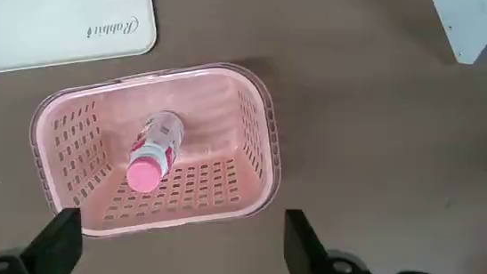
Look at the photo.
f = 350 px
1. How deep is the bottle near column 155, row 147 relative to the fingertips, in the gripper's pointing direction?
approximately 26.5 centimeters
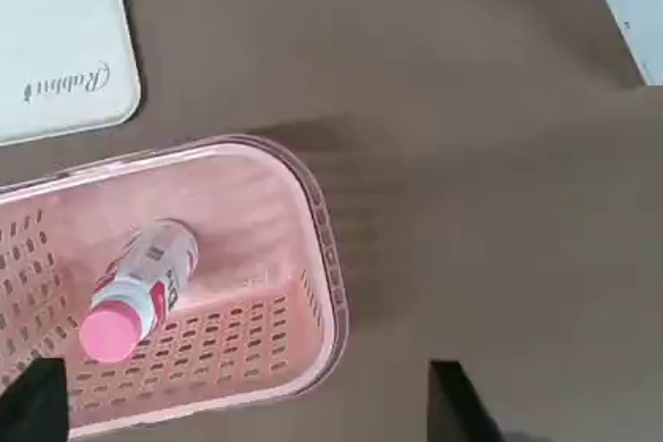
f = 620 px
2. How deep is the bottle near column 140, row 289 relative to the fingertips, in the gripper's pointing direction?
approximately 28.0 centimeters
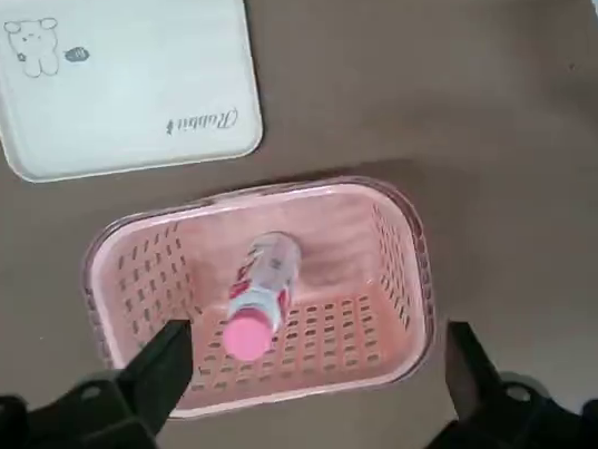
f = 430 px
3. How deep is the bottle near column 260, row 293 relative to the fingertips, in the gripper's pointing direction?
approximately 21.5 centimeters
